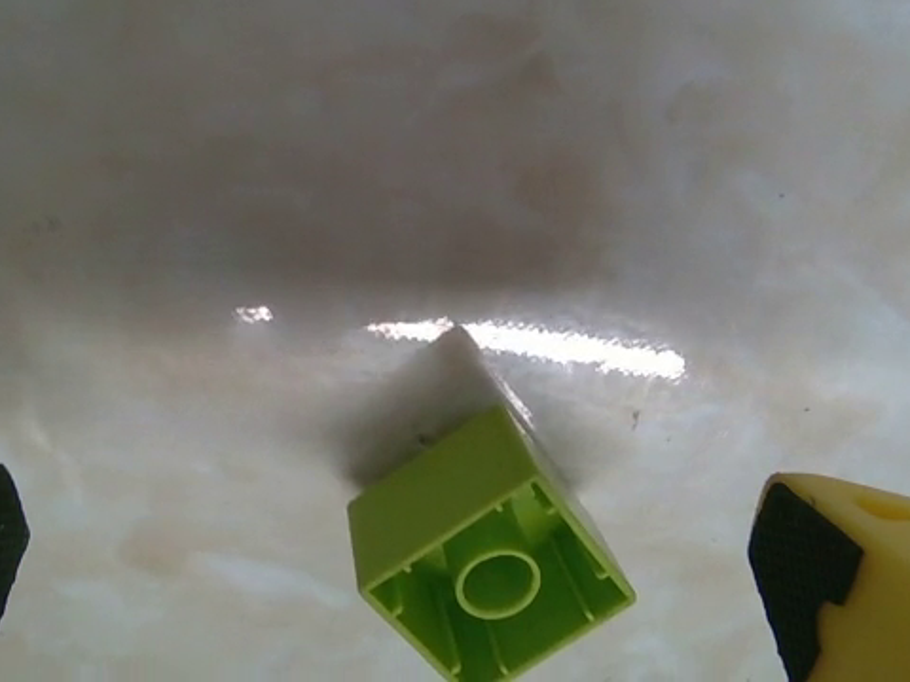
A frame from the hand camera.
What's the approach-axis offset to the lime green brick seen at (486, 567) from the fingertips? 0.6 inches.
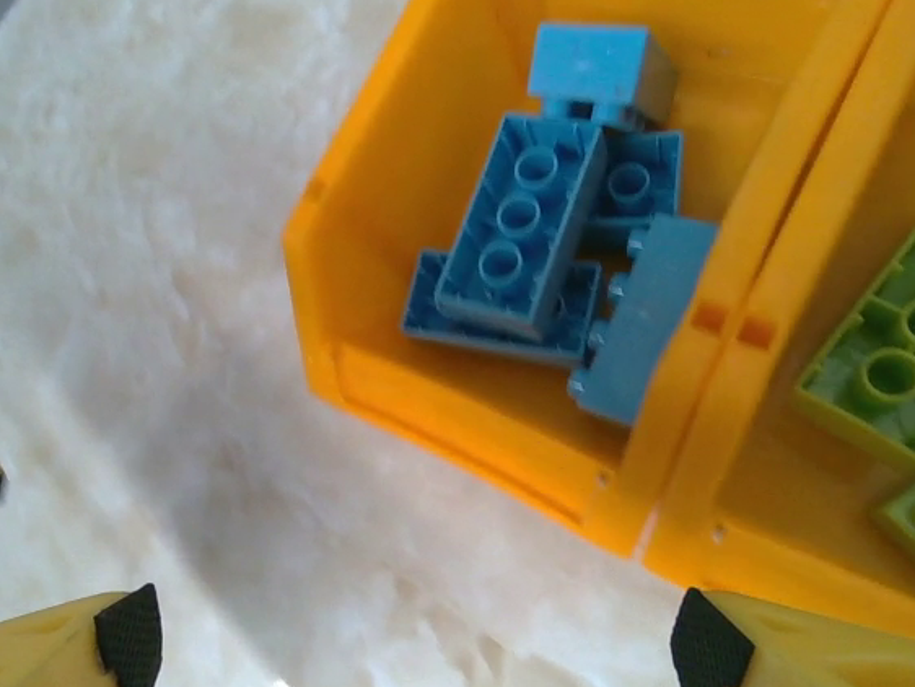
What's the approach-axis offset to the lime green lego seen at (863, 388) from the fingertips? 2.9 inches.
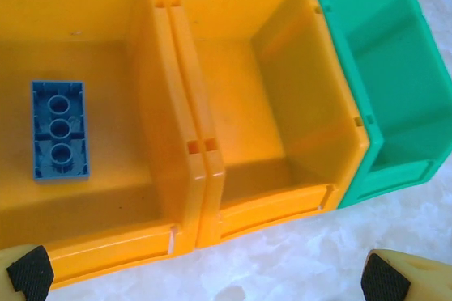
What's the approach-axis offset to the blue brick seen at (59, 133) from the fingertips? 4.7 inches.
